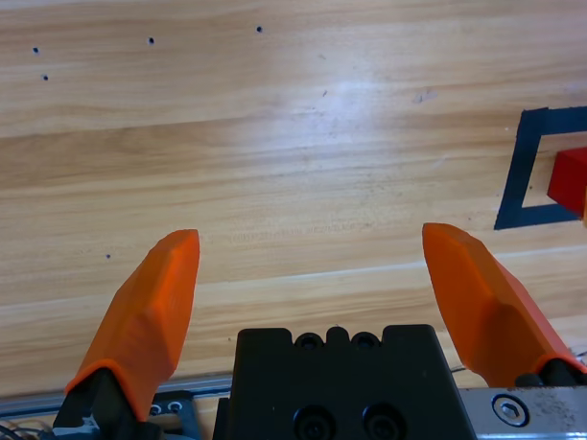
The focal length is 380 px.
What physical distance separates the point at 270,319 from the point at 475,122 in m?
0.238

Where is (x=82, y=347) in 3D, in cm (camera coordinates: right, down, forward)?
(-19.5, 11.8, 34.2)

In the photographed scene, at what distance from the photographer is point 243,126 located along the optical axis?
0.261 metres

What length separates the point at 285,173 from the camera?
0.282 meters

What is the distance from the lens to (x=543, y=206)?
0.322 meters

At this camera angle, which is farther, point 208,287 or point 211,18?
point 208,287

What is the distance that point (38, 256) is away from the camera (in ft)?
0.961

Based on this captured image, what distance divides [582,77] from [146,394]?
0.335m

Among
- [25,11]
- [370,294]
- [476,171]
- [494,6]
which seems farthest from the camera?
[370,294]

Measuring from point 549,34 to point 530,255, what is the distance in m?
0.190

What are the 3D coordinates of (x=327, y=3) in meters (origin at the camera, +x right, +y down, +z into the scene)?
(0.021, -0.133, 0.230)

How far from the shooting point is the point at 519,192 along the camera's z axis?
31.2cm

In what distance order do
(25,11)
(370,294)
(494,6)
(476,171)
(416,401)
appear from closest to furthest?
(416,401), (25,11), (494,6), (476,171), (370,294)

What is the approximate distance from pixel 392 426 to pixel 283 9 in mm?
234

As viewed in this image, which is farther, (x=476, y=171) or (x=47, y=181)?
(x=476, y=171)

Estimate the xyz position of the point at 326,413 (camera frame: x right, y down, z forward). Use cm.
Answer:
(0.6, 3.4, 6.6)

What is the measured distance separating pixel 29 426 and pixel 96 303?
0.600 feet

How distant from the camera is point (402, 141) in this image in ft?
0.917

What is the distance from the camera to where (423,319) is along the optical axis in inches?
14.65

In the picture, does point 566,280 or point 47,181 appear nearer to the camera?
point 47,181

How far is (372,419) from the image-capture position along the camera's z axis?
0.217 ft

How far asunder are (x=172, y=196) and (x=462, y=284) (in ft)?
0.724

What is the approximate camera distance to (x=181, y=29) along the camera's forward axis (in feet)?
0.749
